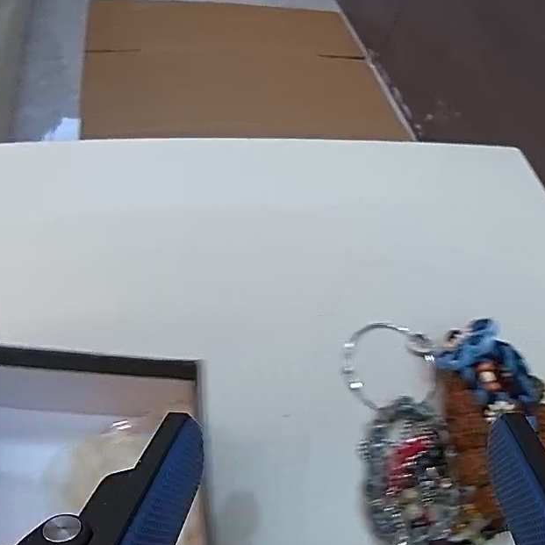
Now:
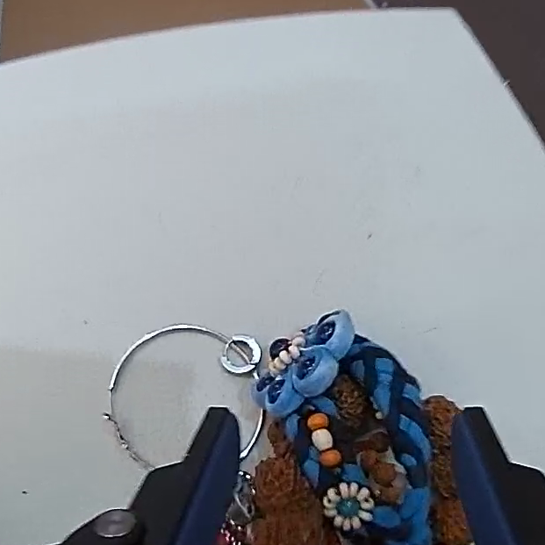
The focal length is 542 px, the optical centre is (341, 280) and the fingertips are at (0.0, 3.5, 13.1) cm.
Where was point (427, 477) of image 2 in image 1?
[533, 411]
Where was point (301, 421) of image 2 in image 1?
[473, 369]
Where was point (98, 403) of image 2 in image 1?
[328, 365]
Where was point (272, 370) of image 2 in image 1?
[448, 347]
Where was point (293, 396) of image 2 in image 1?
[470, 355]
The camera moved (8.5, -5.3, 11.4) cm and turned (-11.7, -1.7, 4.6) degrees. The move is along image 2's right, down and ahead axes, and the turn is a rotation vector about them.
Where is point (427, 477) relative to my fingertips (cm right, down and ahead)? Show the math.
Same point in image 1: (533, 411)
Lens distortion: large, but it has little effect on this depth
Without the rotation = (533, 411) rotated by (11.7, 1.7, -4.6) degrees = (552, 283)
Parallax in y = 283 - 477 = -194 px
Pixels from centre = 283 - 280 = 3 px
Depth = (focal length * move down - pixels from centre * move ahead) / parallax = (542 * (-5.3) - 3 * 11.4) / (-194) = (-2872.6 - 34.2) / (-194) = -2906.8 / (-194) = 15.0 cm
Right of the camera ≈ 2.5 cm
Down from the camera ≈ 5.8 cm
Offset = (right, down, depth) - fingertips = (2.5, 5.8, 15.0) - (0.0, 3.5, 13.1) = (2.5, 2.3, 1.9) cm
Between the fingers? no
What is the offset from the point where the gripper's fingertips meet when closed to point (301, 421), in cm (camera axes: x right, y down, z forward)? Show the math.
Same point in image 1: (473, 369)
Lens distortion: small
Without the rotation = (473, 369) rotated by (11.7, 1.7, -4.6) degrees = (491, 246)
Parallax in x = 491 - 301 = 190 px
Pixels from centre = 491 - 341 = 150 px
Depth = (focal length * move right - pixels from centre * move ahead) / parallax = (542 * 8.5 - 150 * 11.4) / 190 = (4607 - 1710) / 190 = 2897 / 190 = 15.2 cm
Right of the camera = (x - centre x) * depth / focal length = (301 - 341) * 15.2 / 542 = -1.1 cm
Down from the camera = (y - centre y) * depth / focal length = (421 - 280) * 15.2 / 542 = 4.0 cm
Offset = (right, down, depth) - fingertips = (-1.1, 4.0, 15.2) - (0.0, 3.5, 13.1) = (-1.1, 0.5, 2.1) cm
Between the fingers? no
